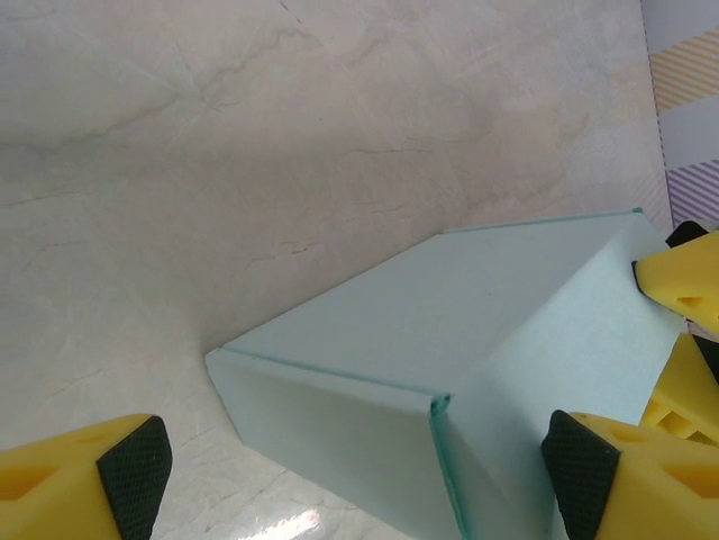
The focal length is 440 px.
Given the gripper's current pointing direction, how far ahead of the fingertips is the paper box at x=408, y=388?
=> Projected onto the approach axis, the distance from the fingertips to the paper box at x=408, y=388 comes to 7 mm.
how far to strafe and how far to raise or lower to aim at the paper box at x=408, y=388
=> The sideways and vertical offset from the gripper's axis to the paper box at x=408, y=388 is 11 mm to the right and 7 mm up.
